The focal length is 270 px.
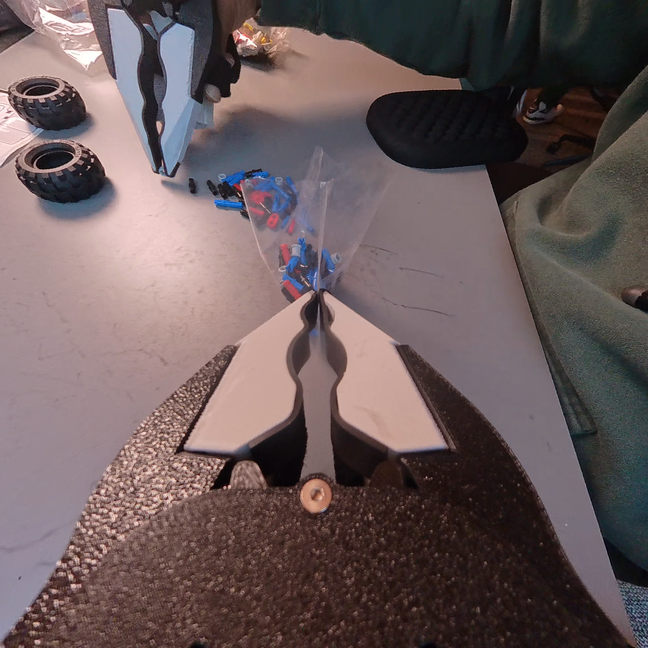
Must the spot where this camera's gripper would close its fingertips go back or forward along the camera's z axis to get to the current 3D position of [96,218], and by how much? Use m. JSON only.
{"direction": "forward", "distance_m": 0.071}

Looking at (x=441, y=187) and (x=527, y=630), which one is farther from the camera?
(x=441, y=187)

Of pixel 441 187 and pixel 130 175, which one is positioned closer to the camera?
pixel 130 175

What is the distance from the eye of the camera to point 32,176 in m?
0.204

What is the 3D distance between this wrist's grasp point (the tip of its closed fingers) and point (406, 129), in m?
0.254

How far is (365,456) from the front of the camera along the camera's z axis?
0.070 metres

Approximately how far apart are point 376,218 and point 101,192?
244 mm

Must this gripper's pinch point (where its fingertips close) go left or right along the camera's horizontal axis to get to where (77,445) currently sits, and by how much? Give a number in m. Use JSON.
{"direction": "left", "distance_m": 0.135}

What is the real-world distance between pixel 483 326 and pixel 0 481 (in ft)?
1.002

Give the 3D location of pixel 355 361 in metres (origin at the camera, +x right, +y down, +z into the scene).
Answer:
(0.010, 0.013, 0.091)

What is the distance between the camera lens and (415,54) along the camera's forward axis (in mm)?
294

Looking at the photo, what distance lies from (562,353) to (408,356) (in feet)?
0.536

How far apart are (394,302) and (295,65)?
39.6 cm

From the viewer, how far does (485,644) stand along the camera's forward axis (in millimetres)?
37

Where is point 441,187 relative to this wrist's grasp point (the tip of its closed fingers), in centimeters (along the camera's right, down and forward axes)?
(12.3, -12.7, 13.0)

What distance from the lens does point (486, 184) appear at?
11.50 inches

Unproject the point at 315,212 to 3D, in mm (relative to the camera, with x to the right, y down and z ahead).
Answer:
(-7, -93, 228)

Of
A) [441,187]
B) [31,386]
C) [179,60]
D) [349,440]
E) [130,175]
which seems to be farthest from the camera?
[441,187]

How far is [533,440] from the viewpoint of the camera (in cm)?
17.1

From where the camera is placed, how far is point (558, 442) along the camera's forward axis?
0.564 ft

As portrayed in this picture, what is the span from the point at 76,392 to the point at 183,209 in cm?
16.1

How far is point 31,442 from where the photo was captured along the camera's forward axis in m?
0.147

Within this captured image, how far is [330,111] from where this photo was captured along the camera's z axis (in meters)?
0.333

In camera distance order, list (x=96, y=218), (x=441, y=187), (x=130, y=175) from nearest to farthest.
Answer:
(x=96, y=218) → (x=130, y=175) → (x=441, y=187)

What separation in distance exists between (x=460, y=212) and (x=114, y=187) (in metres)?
0.322

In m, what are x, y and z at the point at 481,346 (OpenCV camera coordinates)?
(0.116, 0.017, 0.200)
